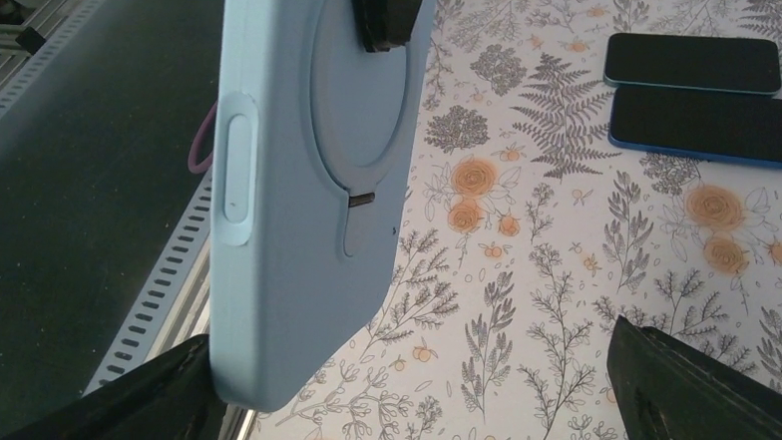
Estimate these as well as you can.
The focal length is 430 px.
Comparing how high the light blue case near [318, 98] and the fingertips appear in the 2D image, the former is higher.
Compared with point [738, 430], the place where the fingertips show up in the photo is higher.
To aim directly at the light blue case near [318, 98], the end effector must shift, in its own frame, up.
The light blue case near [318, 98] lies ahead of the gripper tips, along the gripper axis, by 10 mm.
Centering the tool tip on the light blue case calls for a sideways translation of 21 mm to the left.
